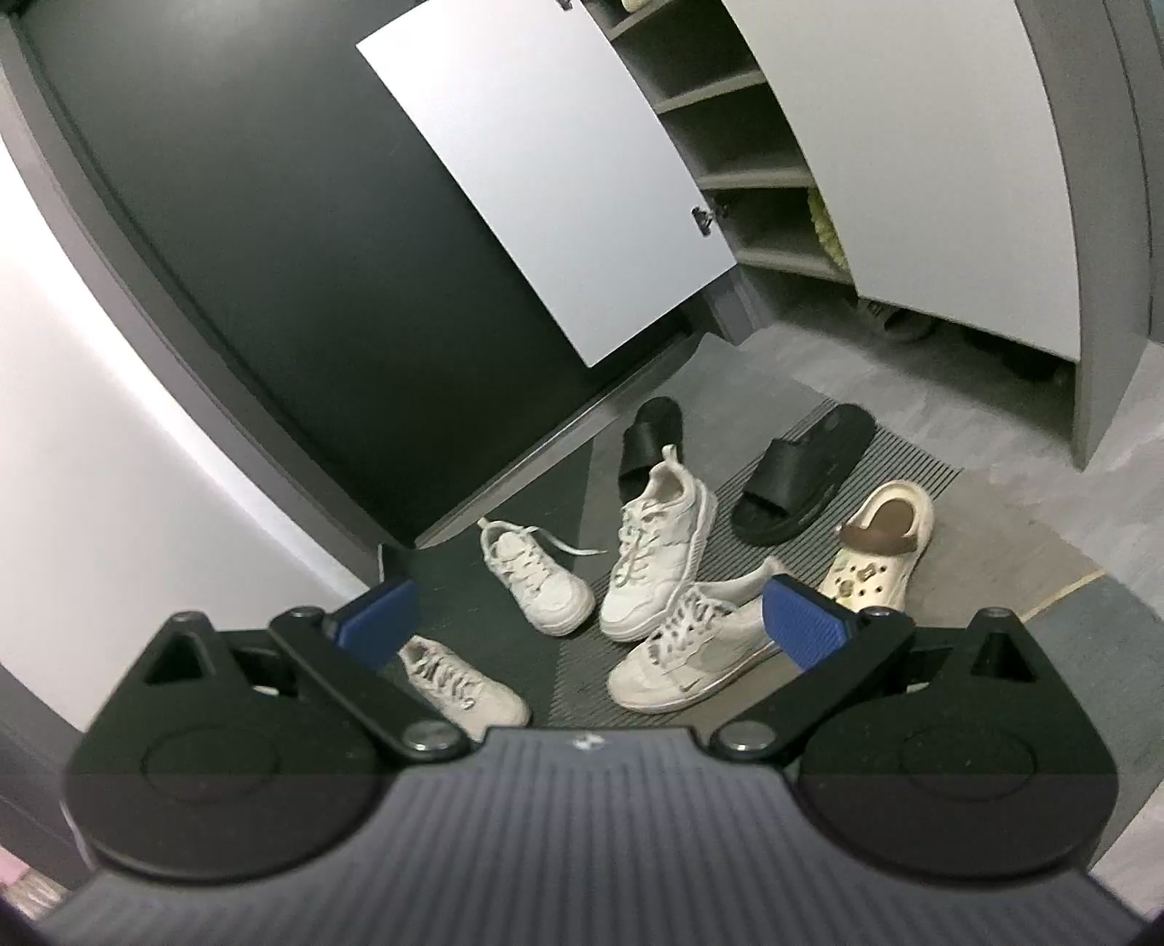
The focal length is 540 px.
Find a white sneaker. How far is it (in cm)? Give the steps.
Pixel: (664, 530)
Opposite edges: (627, 641), (683, 467)
Span in pixels = √((683 − 627)² + (641 − 467)²) = 183 px
Physical span ≈ 26.7 cm
Depth = focal length × physical span ÷ span in pixels = 540 × 26.7 ÷ 183 = 78.8 cm
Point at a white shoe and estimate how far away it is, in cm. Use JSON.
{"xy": [466, 698], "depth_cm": 73.7}
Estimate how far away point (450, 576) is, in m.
1.099
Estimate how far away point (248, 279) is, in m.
0.940
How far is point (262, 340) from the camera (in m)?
1.002
